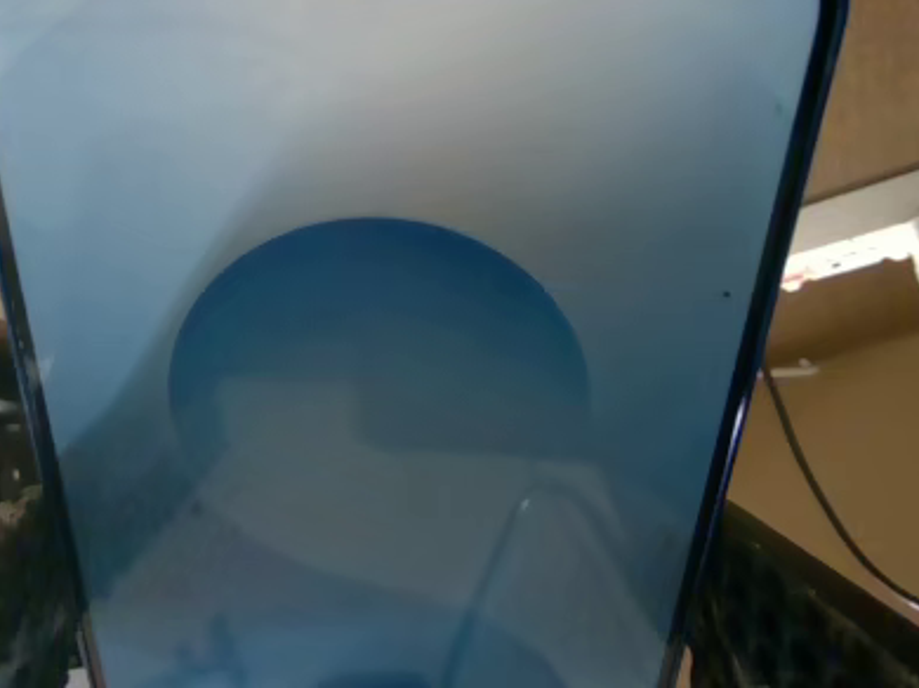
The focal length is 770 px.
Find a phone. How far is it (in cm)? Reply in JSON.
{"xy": [389, 126], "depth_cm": 6.4}
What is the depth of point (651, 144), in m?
0.063
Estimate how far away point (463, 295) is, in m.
0.071
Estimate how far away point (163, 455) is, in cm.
8.2
